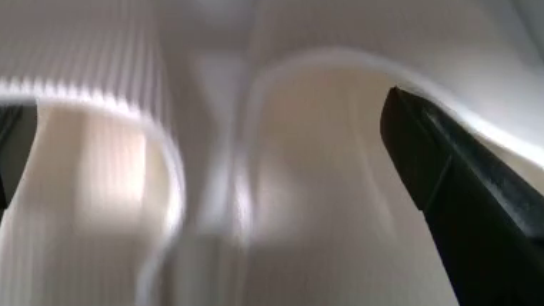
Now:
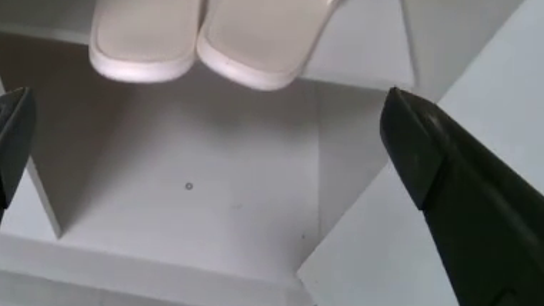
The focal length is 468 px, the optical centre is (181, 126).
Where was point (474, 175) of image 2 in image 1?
on the gripper
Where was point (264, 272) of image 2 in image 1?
out of view
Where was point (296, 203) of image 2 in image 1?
out of view
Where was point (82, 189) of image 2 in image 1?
out of view
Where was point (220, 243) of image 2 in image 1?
out of view
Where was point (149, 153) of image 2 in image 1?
out of view
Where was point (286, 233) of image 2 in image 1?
out of view
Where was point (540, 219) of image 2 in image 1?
on the gripper
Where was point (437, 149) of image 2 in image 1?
on the gripper
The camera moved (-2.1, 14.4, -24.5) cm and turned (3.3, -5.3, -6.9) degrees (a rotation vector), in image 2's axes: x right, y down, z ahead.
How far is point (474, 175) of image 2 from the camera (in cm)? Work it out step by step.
In image 1: it moves with the camera, so can't triangulate
Depth by eye: about 9.0 cm
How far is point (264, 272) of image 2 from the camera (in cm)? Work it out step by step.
In image 1: out of view, so can't triangulate
Depth by eye: about 42.2 cm
